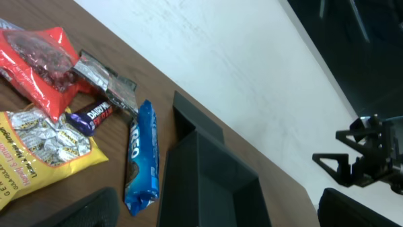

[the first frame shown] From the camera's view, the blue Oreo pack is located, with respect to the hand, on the left.
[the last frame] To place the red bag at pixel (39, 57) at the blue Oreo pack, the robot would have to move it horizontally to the right in the image.
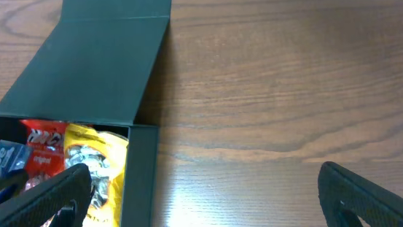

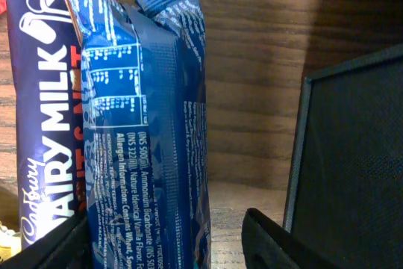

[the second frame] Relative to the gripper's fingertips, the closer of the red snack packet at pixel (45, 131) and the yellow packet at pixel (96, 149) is the yellow packet.
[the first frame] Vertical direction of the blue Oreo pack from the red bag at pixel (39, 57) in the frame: down
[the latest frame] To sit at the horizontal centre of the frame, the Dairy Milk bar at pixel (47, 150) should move right.
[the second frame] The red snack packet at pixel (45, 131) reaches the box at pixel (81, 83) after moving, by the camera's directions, 0.068 m right, 0.068 m up and 0.031 m back.
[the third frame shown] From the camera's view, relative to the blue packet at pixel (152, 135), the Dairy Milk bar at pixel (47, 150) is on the left.
